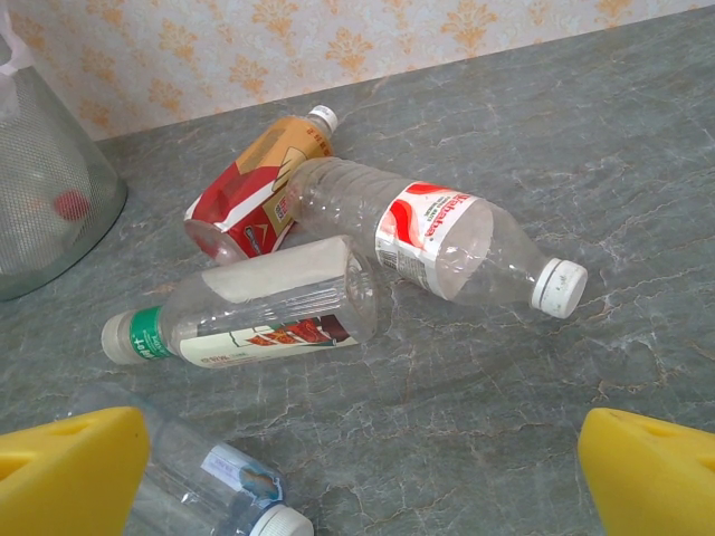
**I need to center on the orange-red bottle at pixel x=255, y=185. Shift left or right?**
Left.

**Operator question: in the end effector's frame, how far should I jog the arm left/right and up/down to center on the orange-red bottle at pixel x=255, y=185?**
8.6 centimetres to the left, then 2.4 centimetres down.

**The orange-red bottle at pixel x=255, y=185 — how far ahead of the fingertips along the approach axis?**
About 27.5 centimetres.

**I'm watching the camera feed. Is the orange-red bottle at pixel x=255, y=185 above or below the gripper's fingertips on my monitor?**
Above.

